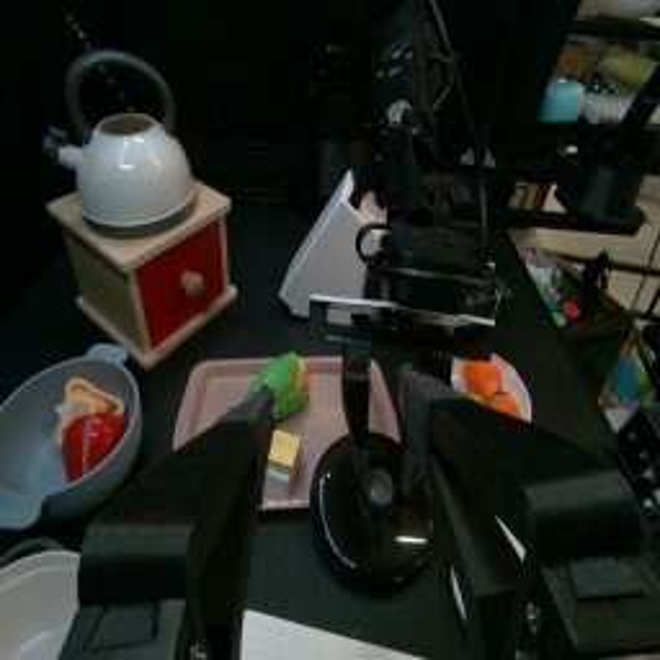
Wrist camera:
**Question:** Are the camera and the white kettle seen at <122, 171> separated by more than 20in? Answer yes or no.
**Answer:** No.

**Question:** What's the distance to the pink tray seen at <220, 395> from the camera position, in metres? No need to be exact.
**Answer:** It's roughly 0.44m from the lens.

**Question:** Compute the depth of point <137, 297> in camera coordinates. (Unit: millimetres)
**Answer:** It's about 419mm away.

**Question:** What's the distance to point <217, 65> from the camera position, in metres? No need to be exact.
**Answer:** Somewhere near 0.76m.

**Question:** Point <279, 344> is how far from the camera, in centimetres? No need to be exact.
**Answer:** 49cm.

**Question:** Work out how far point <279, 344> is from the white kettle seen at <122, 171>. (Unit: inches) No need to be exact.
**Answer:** approx 9in

